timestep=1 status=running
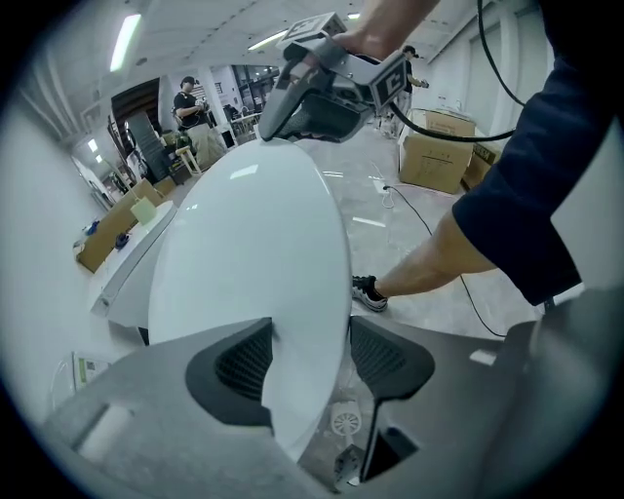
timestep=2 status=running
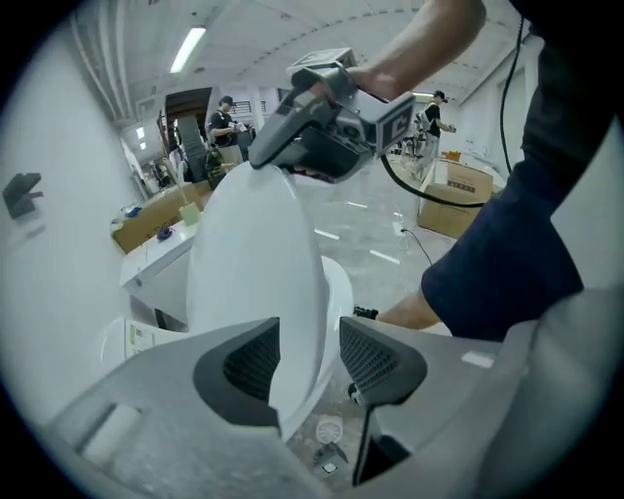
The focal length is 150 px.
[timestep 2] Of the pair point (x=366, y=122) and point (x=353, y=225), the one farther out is point (x=353, y=225).
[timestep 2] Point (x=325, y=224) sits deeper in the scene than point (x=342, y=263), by 16.4in.
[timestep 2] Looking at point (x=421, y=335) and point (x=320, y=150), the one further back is point (x=320, y=150).
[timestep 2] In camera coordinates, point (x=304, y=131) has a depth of 6.1in.
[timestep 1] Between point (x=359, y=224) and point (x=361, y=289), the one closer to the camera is point (x=361, y=289).
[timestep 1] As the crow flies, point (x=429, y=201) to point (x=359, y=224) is 28.4in.
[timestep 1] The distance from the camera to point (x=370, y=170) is 57.3in.
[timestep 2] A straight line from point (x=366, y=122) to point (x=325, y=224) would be 55.0in long.
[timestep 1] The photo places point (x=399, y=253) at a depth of 31.4in.
